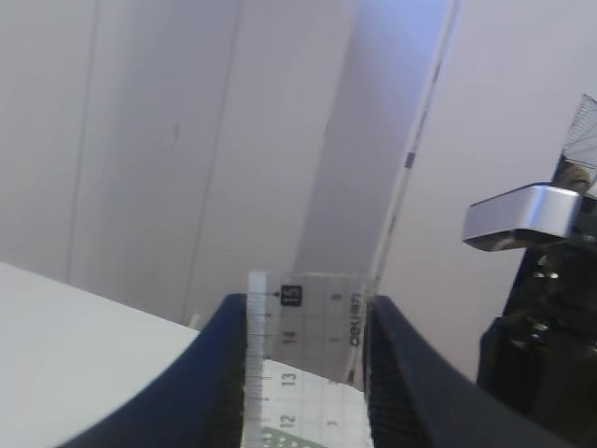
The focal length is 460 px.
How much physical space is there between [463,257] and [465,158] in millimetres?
290

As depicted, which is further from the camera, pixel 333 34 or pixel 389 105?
pixel 333 34

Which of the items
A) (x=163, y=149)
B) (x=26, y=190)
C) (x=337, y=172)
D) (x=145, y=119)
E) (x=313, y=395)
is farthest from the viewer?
(x=337, y=172)

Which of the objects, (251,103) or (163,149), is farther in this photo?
(251,103)

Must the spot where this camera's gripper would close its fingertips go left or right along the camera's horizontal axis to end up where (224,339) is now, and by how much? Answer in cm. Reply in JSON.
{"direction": "left", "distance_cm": 1.7}

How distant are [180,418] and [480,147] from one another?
1346mm

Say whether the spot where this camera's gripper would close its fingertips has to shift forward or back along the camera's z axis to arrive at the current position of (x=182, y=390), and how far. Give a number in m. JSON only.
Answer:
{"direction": "back", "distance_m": 0.044}

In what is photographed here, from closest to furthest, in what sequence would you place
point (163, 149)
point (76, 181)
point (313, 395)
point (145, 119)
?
point (313, 395) → point (76, 181) → point (145, 119) → point (163, 149)

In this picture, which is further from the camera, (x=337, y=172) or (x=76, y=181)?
(x=337, y=172)

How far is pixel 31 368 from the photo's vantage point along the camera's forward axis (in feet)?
1.834

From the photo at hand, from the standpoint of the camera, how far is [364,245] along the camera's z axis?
142.8 centimetres

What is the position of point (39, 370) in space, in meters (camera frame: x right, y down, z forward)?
(-0.313, 0.194, 0.558)

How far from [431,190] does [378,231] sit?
0.644 ft

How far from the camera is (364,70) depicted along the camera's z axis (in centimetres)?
145.1

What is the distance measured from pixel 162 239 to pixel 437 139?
0.937 meters

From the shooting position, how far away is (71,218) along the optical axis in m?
1.115

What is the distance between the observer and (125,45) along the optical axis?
1133 millimetres

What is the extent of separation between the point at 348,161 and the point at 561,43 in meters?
0.663

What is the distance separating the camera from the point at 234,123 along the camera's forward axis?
5.350 feet

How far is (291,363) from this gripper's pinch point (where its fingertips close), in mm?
13

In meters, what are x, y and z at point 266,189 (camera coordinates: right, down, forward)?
(-0.121, -0.072, 1.666)

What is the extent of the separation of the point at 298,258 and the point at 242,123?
20.84 inches

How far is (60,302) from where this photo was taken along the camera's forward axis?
2.331ft

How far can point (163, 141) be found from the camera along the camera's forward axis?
140.9 cm

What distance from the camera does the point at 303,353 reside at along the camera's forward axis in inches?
4.95

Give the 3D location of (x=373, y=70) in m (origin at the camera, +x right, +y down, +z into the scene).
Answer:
(0.228, -0.426, 1.417)

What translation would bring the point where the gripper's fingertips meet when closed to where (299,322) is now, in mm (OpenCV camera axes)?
(-2, -1, 5)
